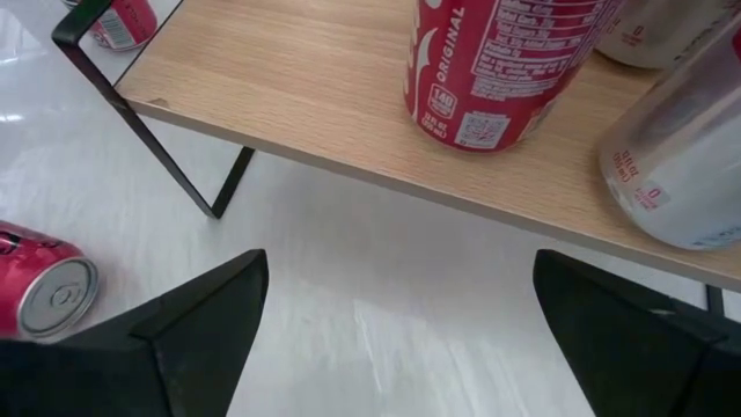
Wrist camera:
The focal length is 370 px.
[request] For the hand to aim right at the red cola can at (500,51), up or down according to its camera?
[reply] Up.
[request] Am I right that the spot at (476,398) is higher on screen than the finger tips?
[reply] No.
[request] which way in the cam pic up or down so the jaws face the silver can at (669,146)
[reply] Up.
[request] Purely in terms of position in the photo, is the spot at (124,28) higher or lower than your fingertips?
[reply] Higher.
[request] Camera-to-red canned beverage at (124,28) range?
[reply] ~35.4 centimetres.
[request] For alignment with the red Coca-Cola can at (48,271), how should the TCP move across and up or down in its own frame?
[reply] 21.3 centimetres left; 6.3 centimetres down.
